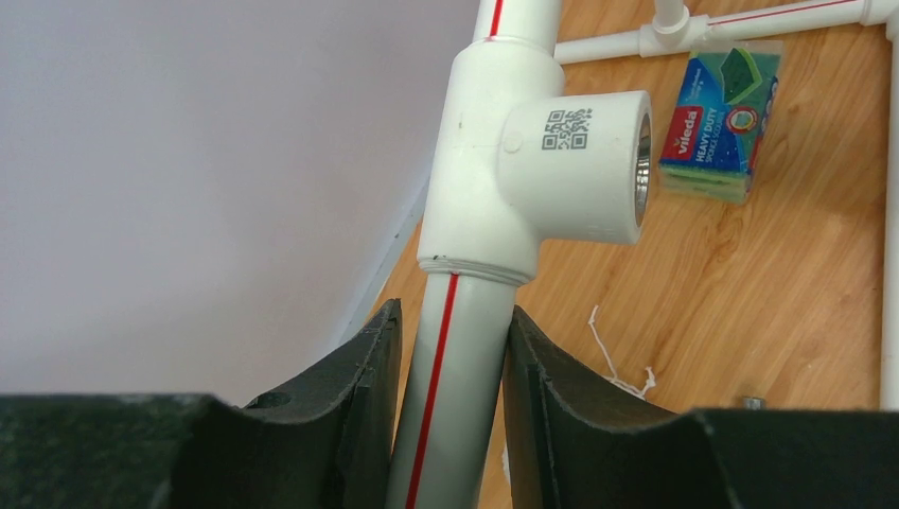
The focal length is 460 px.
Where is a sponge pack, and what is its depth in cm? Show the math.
Position in the image: (728, 89)
Opposite edges: (699, 194), (740, 43)
Span in the image = sqrt((740 - 699)^2 + (194 - 43)^2) = 156 px
Real span ≈ 13.8 cm
Distance from the camera = focal length * real span / span in the image = 460 * 13.8 / 156 = 40.7 cm
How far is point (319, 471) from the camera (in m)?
0.057
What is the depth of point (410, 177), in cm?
62.3
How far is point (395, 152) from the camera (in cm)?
58.4
